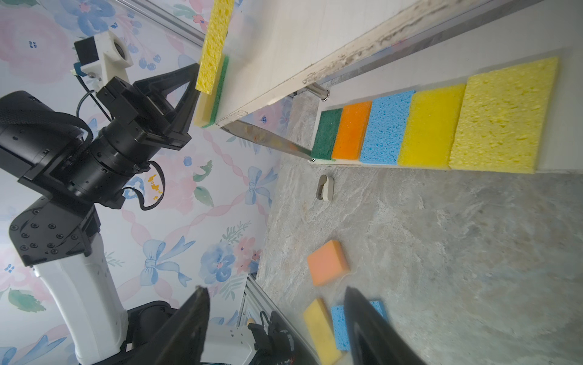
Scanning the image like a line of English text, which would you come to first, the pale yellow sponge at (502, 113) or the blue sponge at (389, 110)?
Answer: the blue sponge
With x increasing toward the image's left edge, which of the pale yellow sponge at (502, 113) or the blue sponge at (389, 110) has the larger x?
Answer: the blue sponge
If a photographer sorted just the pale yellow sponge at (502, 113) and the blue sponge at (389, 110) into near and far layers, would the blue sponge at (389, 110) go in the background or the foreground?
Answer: the background
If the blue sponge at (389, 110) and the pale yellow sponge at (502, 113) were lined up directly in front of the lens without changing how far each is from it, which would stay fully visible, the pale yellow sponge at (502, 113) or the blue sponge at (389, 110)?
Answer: the pale yellow sponge
